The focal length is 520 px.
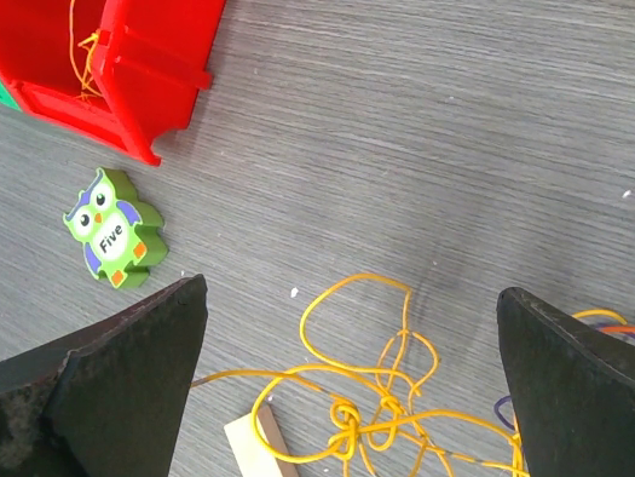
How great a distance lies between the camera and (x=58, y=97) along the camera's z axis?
32.0cm

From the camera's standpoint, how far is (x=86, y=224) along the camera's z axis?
34.8 cm

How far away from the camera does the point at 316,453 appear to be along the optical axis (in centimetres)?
28.6

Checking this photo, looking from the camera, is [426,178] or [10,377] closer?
[10,377]

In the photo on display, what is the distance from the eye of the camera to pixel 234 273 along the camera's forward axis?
315mm

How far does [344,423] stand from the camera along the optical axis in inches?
10.81

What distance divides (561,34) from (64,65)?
0.303 m

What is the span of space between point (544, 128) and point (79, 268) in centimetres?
31.5

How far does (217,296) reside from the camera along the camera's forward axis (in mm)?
320

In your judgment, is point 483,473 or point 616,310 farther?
point 483,473

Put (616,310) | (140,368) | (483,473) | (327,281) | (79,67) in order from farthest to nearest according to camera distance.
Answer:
(79,67) > (327,281) > (483,473) > (616,310) > (140,368)

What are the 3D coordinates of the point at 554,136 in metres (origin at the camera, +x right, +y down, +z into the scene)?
(0.109, -0.047, 0.232)

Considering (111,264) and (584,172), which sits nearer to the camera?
(584,172)

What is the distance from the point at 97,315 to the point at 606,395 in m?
0.348

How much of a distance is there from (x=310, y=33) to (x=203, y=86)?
72 millimetres

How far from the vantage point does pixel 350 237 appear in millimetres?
280

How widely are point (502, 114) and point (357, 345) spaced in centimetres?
13.8

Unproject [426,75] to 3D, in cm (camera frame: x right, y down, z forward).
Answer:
(5.6, -8.3, 26.2)

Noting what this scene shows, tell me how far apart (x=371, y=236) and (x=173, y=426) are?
0.538ft

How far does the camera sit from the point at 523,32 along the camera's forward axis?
24.0 centimetres

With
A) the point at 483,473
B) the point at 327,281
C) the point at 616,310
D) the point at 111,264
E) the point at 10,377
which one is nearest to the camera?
the point at 10,377

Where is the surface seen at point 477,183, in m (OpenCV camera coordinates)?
(0.078, -0.027, 0.248)

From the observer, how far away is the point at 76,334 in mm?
106
